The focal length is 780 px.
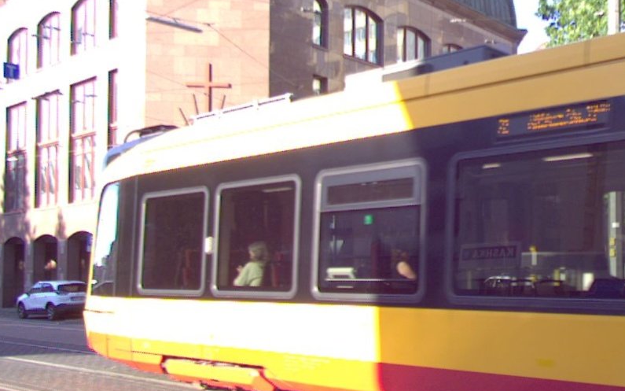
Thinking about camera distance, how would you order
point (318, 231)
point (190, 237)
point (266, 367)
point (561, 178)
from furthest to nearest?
point (318, 231)
point (190, 237)
point (266, 367)
point (561, 178)

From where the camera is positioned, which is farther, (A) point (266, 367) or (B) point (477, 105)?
(A) point (266, 367)

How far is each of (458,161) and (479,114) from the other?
43 cm

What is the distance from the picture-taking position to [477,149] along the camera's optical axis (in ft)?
21.6

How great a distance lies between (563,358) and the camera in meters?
5.66

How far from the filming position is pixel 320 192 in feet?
37.9

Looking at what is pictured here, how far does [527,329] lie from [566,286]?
463 mm

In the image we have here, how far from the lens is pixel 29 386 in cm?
1088

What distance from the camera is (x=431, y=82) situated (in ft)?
23.0

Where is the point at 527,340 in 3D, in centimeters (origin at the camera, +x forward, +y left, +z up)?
(595, -169, -110)

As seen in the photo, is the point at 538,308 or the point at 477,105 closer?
the point at 538,308

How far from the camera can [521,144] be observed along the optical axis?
623cm

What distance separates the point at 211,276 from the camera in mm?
10581

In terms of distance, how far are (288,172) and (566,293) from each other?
3652 mm

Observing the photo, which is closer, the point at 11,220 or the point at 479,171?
the point at 479,171

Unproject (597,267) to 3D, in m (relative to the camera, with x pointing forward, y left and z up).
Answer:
(7.49, -2.85, -0.69)

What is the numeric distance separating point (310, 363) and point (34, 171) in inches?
1456

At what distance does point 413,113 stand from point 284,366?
9.78 feet

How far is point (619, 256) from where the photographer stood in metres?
7.57

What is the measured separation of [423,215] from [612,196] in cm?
206

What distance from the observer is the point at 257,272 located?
8805 millimetres

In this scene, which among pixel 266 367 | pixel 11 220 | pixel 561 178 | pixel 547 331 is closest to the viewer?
pixel 547 331

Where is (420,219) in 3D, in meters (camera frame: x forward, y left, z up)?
(7.99, -1.13, -0.24)
